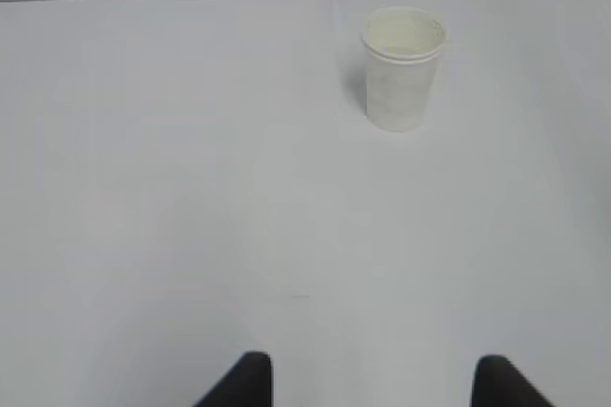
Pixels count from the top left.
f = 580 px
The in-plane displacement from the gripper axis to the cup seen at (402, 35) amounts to 1.0 in to the right and 1.9 in up.
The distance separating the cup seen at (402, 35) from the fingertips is 17.1 in.
